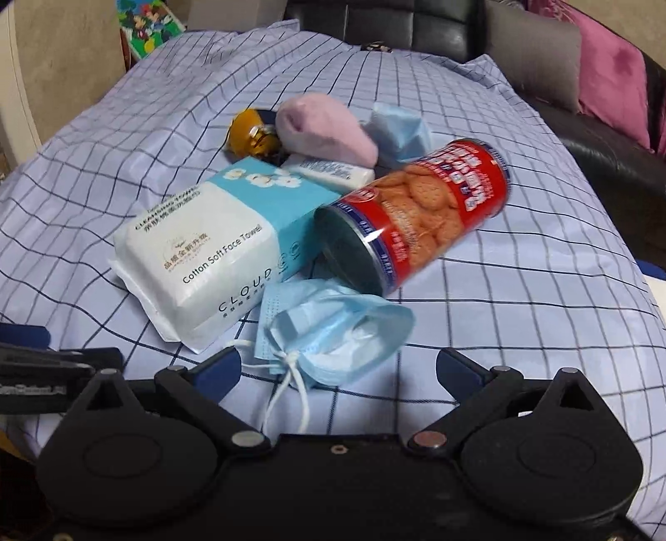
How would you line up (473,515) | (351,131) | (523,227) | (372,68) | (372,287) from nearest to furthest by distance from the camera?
(473,515), (372,287), (351,131), (523,227), (372,68)

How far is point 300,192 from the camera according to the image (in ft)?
0.709

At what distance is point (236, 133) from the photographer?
283 millimetres

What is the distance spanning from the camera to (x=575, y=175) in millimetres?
365

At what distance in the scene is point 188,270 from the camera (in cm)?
15.7

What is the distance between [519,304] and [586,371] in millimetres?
76

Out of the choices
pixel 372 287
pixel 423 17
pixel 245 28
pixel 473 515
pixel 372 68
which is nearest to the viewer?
pixel 473 515

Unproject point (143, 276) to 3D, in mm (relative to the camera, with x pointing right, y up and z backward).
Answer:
(-122, -1, -164)

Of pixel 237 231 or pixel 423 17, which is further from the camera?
pixel 423 17

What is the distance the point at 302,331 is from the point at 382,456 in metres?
0.097

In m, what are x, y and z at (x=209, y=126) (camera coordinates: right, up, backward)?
(-0.166, 0.187, -0.337)

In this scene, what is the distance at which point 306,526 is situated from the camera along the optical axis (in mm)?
35

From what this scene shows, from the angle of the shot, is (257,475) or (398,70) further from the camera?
(398,70)

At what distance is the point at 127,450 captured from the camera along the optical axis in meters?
0.044

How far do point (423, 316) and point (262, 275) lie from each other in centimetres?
11.2

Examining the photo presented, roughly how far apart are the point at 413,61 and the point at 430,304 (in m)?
0.734

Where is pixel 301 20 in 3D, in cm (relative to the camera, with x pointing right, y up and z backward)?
(-15.3, 98.2, -89.4)

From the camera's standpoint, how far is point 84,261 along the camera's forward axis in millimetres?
201

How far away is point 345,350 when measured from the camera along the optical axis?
167 millimetres

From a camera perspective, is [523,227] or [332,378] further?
[523,227]

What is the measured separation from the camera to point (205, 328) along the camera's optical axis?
0.556 ft

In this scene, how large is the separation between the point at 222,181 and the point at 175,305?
10.5cm

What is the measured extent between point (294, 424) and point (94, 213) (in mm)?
304
